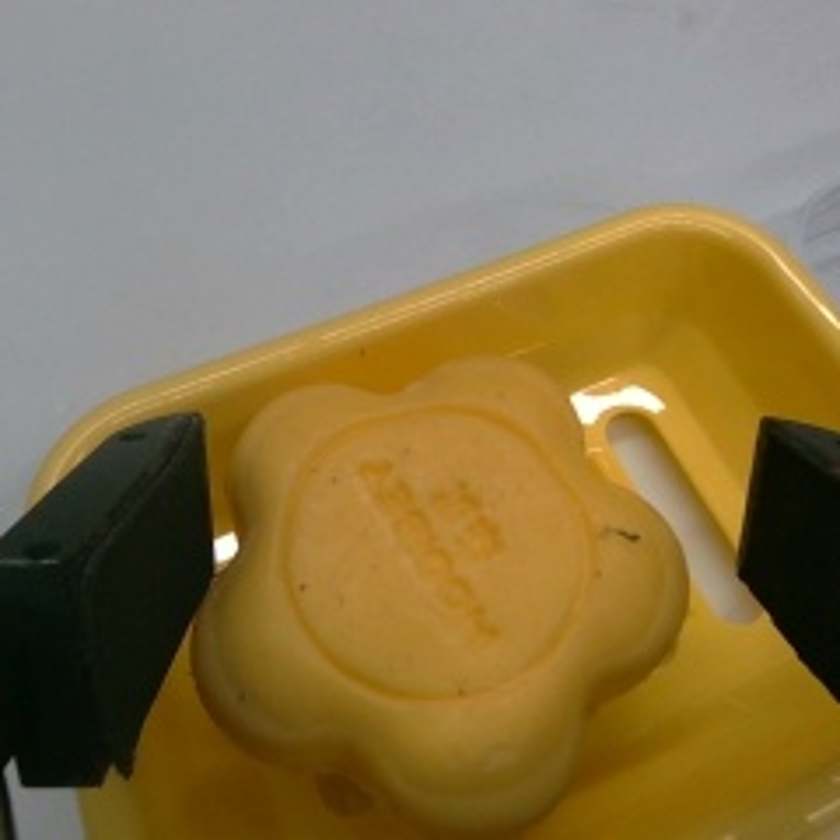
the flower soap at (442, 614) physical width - 56 millimeters.
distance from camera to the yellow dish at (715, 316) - 136 millimeters.
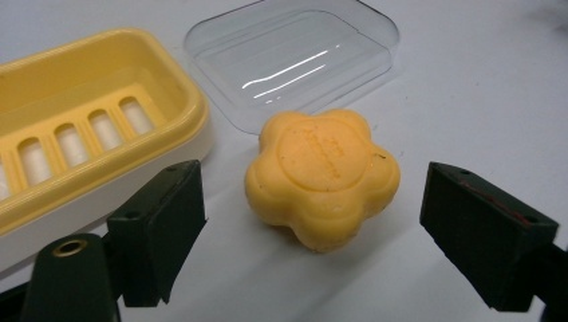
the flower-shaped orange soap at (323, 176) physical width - 61 millimeters.
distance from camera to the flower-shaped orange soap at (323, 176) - 111 millimeters.
